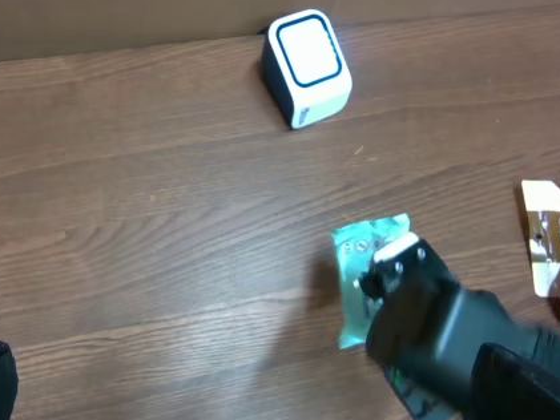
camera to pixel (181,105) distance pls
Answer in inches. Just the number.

22.8

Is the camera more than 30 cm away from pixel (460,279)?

Yep.

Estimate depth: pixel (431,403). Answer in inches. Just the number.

13.0

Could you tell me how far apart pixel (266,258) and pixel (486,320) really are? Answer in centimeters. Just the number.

33.4

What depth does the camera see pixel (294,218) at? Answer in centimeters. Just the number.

55.6

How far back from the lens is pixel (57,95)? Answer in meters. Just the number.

0.548

